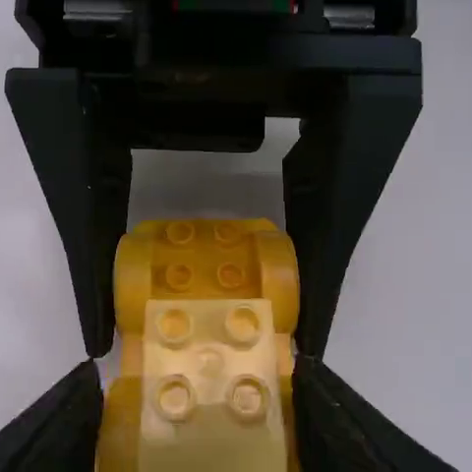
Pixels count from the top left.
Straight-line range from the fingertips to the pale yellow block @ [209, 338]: 0.4 inches.
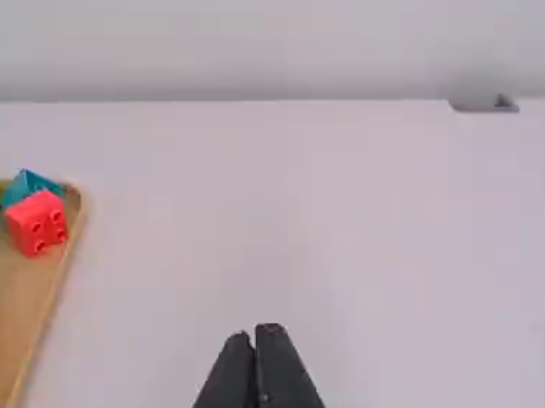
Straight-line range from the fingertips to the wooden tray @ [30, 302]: 11.3 inches.
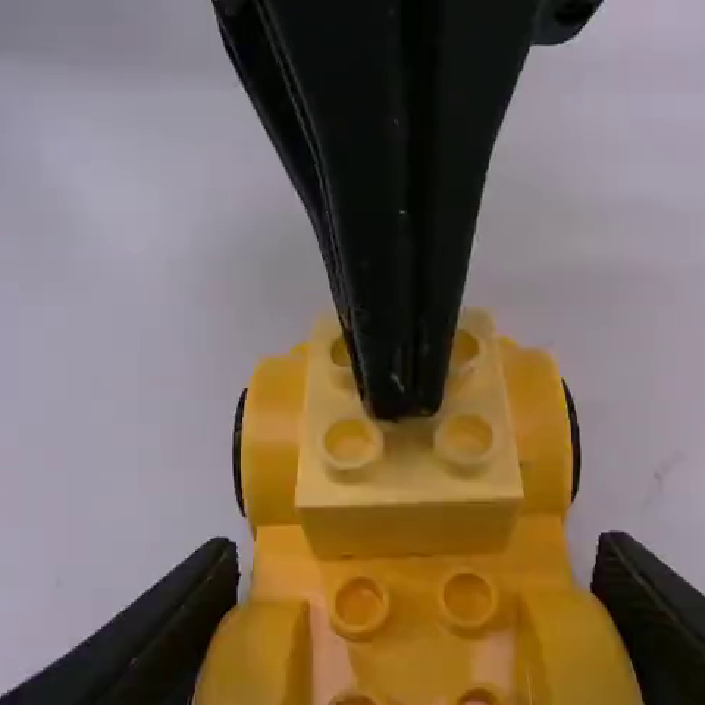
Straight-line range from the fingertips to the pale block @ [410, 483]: 0.9 inches.
